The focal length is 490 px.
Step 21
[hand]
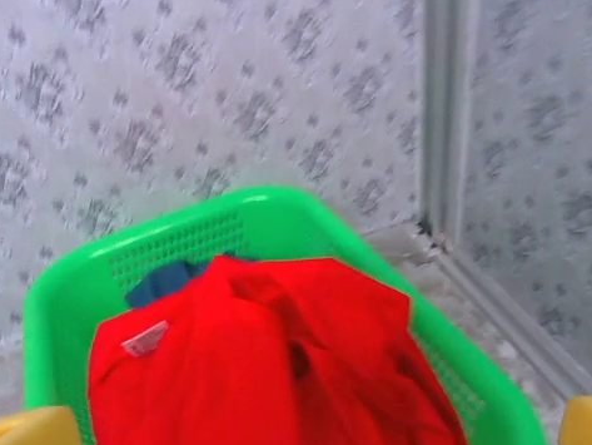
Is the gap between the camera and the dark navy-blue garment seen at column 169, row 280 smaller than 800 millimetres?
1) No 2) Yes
2
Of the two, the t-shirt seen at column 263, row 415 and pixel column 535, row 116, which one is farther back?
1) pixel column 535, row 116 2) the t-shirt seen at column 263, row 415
1
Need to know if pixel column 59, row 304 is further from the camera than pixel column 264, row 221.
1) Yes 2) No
2
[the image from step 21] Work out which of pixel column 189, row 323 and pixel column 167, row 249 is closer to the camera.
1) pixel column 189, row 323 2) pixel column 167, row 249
1
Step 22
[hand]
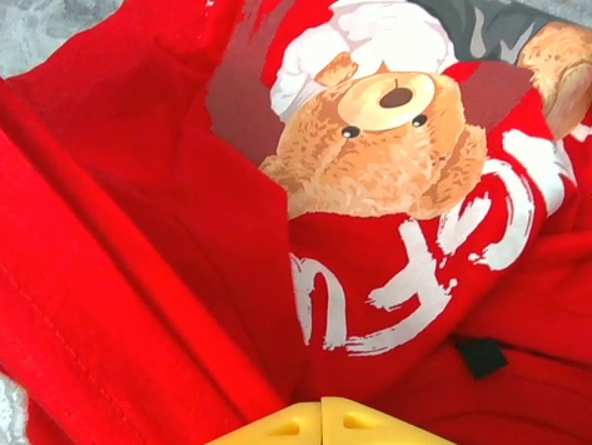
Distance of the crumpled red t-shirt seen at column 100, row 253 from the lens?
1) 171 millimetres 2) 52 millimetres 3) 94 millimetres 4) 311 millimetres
3
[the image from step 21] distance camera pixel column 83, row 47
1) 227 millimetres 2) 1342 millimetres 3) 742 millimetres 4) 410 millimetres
4
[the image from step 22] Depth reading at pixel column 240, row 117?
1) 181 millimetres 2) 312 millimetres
2
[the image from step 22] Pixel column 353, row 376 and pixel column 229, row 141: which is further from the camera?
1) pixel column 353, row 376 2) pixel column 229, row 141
2
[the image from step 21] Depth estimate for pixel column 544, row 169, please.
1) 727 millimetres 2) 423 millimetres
2
